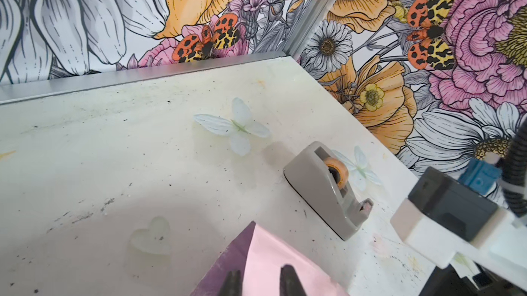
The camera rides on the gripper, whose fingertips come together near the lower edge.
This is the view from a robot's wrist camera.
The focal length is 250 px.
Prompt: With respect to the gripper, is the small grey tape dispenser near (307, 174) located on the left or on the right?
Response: right

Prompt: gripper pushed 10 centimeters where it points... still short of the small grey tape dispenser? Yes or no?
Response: yes

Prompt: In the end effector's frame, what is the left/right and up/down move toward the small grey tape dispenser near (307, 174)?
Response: right 6.2 centimeters, down 9.8 centimeters

